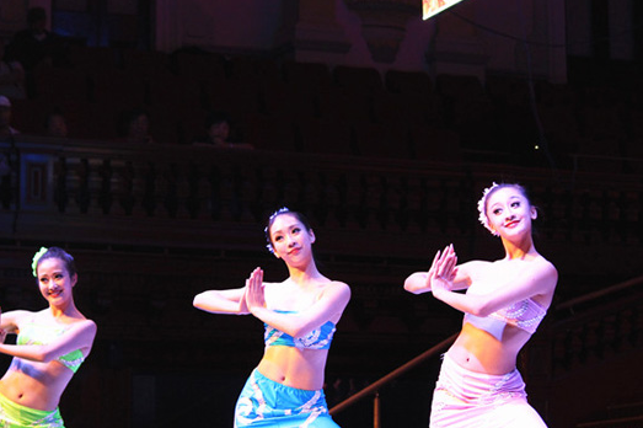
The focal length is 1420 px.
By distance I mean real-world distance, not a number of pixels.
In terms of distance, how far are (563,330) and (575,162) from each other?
2.03 m

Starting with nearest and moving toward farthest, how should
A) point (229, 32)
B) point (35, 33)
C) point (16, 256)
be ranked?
point (16, 256) → point (35, 33) → point (229, 32)

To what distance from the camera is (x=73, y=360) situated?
19.2 feet

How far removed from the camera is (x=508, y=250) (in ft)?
17.1

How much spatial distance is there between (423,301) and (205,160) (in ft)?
5.92

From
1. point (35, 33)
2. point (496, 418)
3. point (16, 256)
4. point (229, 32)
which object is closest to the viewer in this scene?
point (496, 418)

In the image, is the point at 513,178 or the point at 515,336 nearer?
the point at 515,336

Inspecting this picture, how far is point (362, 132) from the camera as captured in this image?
36.1ft

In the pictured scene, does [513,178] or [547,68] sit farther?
[547,68]

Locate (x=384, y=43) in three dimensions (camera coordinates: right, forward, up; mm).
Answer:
(586, 13321, 1591)

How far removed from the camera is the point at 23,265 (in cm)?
920

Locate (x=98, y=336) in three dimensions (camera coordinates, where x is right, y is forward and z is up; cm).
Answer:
(-147, 941, -81)

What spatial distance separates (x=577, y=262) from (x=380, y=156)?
1633mm

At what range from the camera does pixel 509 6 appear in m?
14.2

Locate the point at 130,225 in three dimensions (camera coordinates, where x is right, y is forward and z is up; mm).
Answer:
(-1267, 9484, -78)

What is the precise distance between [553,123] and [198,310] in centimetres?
409

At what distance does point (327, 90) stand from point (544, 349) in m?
3.35

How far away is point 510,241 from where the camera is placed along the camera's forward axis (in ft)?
16.9

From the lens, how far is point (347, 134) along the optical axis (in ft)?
35.9

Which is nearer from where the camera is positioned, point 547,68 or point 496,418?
point 496,418

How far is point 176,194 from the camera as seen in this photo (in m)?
9.67

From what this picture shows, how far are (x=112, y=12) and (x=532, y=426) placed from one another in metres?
9.05

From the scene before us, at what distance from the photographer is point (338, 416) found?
10.3m
